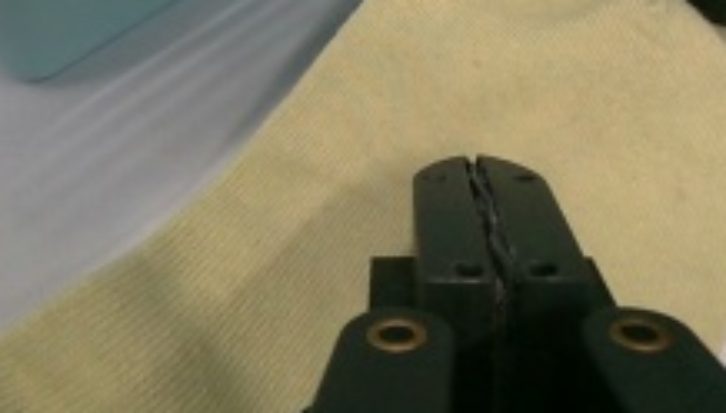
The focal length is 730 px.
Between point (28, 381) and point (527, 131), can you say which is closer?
point (28, 381)

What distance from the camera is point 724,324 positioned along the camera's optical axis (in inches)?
4.03

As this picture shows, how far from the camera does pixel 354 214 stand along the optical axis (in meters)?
0.098

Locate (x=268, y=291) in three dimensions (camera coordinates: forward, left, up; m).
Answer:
(0.091, 0.012, -0.010)

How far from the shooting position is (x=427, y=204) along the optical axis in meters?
0.087

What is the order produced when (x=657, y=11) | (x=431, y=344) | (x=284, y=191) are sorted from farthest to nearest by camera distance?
(x=657, y=11)
(x=284, y=191)
(x=431, y=344)

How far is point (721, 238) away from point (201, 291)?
0.244 ft

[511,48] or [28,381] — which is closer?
[28,381]

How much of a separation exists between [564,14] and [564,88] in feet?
0.054

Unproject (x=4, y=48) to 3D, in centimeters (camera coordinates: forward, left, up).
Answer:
(10.9, 5.3, 2.4)

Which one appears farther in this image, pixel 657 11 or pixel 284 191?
pixel 657 11

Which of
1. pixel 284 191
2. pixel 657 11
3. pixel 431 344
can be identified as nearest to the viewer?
pixel 431 344

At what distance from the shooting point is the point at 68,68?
0.396ft

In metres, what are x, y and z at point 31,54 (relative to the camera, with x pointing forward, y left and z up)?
(0.111, 0.050, 0.023)

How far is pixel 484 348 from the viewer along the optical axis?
7.5 centimetres

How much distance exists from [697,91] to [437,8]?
45mm

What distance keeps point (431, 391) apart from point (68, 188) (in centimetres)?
7.4

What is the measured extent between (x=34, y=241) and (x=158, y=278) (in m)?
0.029

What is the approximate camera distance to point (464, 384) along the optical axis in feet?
0.246

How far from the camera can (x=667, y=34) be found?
11.7 centimetres

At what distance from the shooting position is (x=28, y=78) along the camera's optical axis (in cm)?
11.6

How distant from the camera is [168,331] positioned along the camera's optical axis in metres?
0.087

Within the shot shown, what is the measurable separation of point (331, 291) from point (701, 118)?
67mm
